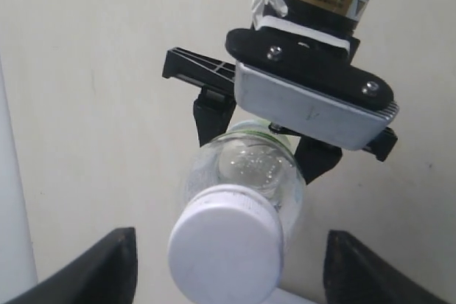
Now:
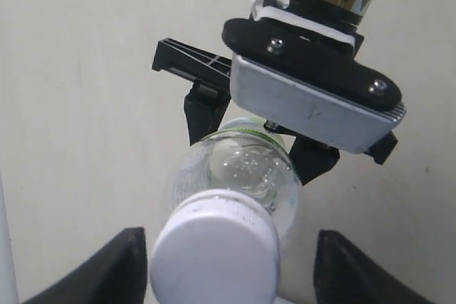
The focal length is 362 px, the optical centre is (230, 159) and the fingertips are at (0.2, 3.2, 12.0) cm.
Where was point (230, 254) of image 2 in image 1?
[238, 240]
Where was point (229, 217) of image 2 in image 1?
[236, 207]
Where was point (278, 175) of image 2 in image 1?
[282, 172]
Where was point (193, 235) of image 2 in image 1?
[204, 224]
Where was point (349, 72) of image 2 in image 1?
[344, 75]
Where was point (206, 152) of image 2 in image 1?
[215, 152]
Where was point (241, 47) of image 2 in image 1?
[243, 55]
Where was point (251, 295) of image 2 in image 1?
[257, 276]
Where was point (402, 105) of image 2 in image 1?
[395, 104]
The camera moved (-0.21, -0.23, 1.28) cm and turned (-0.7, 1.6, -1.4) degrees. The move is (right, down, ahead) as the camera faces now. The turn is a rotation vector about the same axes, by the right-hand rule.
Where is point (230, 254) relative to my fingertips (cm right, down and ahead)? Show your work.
Same point in image 1: (238, 240)
Lens distortion: small
Without the rotation = (238, 240) rotated by (0.7, -1.6, 1.4) degrees = (226, 235)
Disparity in y = 235 - 254 = -19 px
Pixels from centre = 235 - 159 = 76 px
Depth = (focal length · move down - pixels from centre · move ahead) / disparity = (362 · (-0.23) - 76 · 1.28) / (-19) = (-83.26 - 97.28) / (-19) = -180.54 / (-19) = 9.5 cm
Right of the camera = (x - centre x) · depth / focal length = (230 - 230) · 9.5 / 362 = 0.0 cm
Down from the camera = (y - centre y) · depth / focal length = (254 - 159) · 9.5 / 362 = 2.5 cm
Offset = (right, down, depth) - fingertips = (0.0, 2.5, 9.5) - (0.2, 3.2, 12.0) = (-0.2, -0.7, -2.5) cm
Between the fingers? maybe
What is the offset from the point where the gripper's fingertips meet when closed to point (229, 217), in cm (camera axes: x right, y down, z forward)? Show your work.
Same point in image 1: (236, 207)
Lens distortion: small, but the parallax is too slight for a reliable depth
Depth by eye ≈ 10.3 cm
Right of the camera = (x - centre x) · depth / focal length = (229 - 230) · 10.3 / 362 = 0.0 cm
Down from the camera = (y - centre y) · depth / focal length = (217 - 159) · 10.3 / 362 = 1.7 cm
Offset = (right, down, depth) - fingertips = (0.0, 1.7, 10.3) - (0.2, 3.2, 12.0) = (-0.2, -1.5, -1.7) cm
Between the fingers? no
